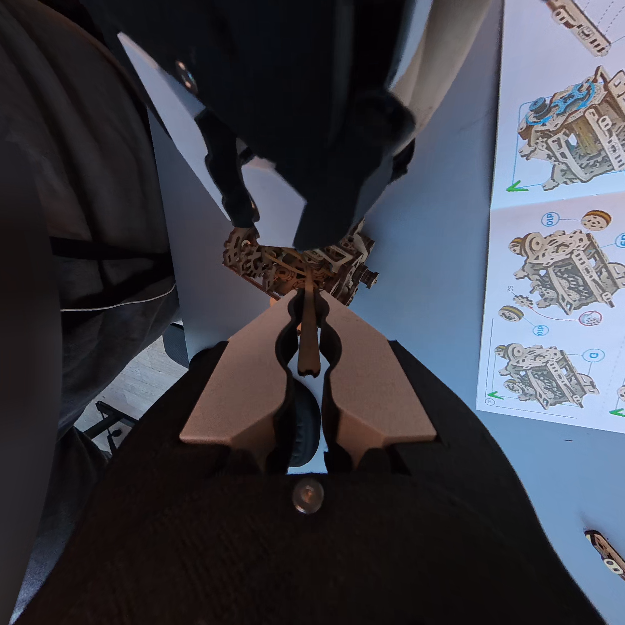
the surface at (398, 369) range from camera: 8 cm
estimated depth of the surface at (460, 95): 15 cm
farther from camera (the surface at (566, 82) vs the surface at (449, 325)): the surface at (449, 325)
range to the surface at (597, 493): 19 cm
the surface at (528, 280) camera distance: 17 cm
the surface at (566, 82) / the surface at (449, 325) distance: 14 cm
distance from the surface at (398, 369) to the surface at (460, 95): 17 cm
